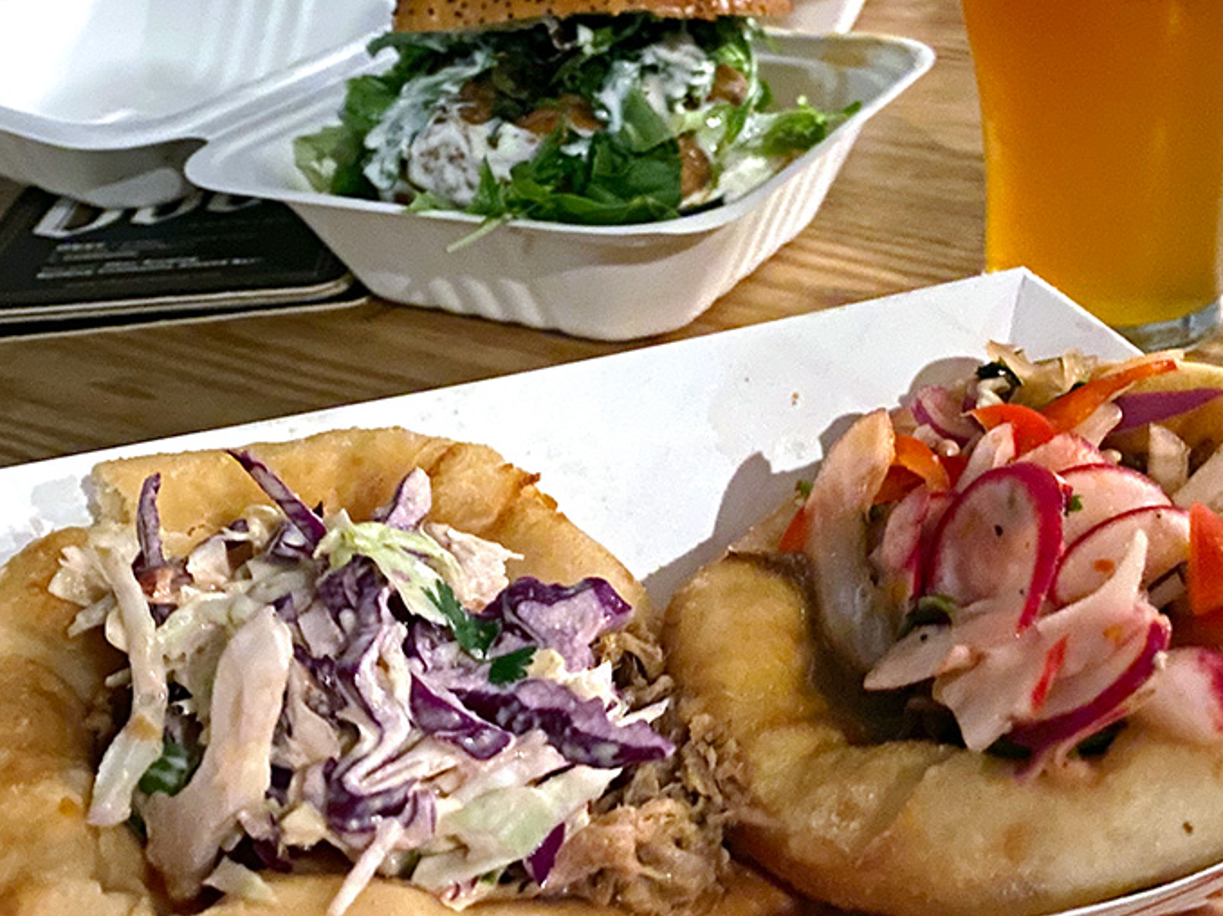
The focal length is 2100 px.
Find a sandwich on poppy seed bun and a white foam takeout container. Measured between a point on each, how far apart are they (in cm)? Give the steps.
Sandwich on poppy seed bun: at (569, 83), depth ≈ 54.4 cm
White foam takeout container: at (560, 249), depth ≈ 48.6 cm
Gap across the image ≈ 4.6 cm
Depth gap = 54.4 − 48.6 = 5.8 cm
Distance = √(gap across the image² + depth gap²) = √(4.6² + 5.8²) = 7.4 cm
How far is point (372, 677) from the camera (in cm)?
33.5
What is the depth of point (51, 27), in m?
0.656
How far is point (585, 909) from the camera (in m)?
0.322
